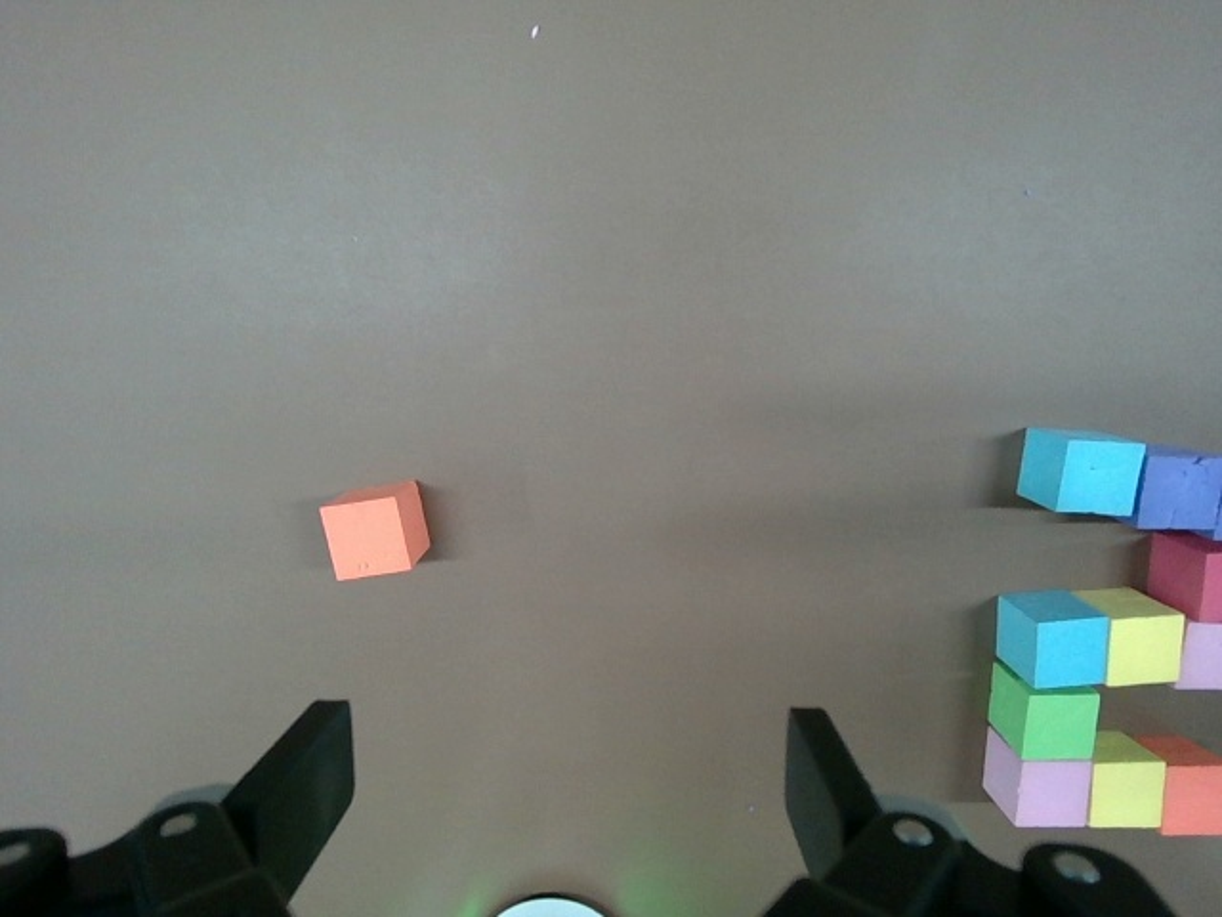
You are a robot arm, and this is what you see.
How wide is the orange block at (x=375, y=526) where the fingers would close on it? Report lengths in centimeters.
7.7 cm
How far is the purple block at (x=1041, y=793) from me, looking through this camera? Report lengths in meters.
0.624 m
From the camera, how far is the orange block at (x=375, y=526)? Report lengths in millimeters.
564 mm
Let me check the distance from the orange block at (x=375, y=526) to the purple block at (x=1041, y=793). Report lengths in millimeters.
596 mm
